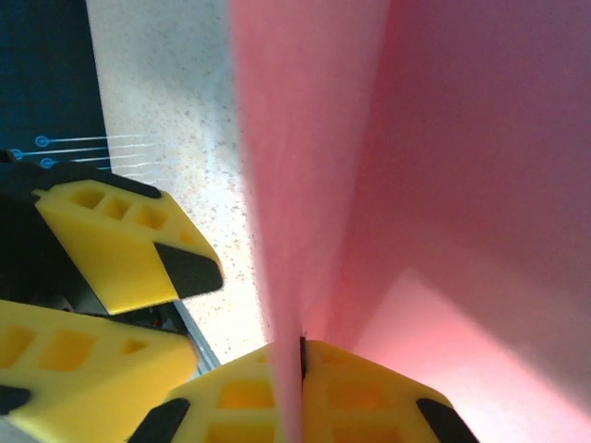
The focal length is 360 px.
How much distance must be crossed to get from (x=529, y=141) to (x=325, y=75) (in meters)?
0.072

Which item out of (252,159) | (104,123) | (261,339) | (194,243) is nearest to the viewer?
(194,243)

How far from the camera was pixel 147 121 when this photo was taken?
345 mm

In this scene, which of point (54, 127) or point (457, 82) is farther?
point (54, 127)

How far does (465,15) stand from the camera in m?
0.084

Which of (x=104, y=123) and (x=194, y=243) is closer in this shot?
(x=194, y=243)

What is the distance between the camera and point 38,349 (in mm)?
85

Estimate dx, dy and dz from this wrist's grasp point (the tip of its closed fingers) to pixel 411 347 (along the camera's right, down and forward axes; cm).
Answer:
(3.6, 0.6, 2.5)

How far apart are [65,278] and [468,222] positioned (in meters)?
0.144

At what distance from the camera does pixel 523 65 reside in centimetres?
7.6

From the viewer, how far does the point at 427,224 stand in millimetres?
104

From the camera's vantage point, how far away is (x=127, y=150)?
1.490 ft

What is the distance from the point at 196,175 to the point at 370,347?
17.9 cm

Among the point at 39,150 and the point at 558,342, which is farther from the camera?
the point at 39,150

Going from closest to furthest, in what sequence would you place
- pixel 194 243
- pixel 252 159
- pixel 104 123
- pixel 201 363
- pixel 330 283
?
pixel 194 243
pixel 330 283
pixel 252 159
pixel 201 363
pixel 104 123

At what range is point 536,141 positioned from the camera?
3.03 inches

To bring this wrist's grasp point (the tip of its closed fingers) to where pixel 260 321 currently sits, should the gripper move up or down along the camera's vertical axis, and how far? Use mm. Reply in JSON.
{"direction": "down", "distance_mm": 23}

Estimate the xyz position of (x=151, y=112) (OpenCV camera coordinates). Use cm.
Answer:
(-13.1, -10.2, 32.6)

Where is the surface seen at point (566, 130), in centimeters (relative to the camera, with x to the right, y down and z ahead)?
(5.4, -1.9, 7.2)

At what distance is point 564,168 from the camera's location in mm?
74

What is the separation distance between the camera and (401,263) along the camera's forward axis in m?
0.115

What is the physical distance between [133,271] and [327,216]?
74 mm

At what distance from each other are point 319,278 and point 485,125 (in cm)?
8.1

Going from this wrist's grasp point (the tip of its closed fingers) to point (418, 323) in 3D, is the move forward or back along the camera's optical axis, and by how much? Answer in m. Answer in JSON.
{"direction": "forward", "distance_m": 0.021}

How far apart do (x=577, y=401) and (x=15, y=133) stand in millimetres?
725

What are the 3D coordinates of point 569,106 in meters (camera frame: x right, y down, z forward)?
(0.054, -0.023, 0.071)

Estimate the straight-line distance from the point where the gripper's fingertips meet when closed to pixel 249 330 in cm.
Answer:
14.5
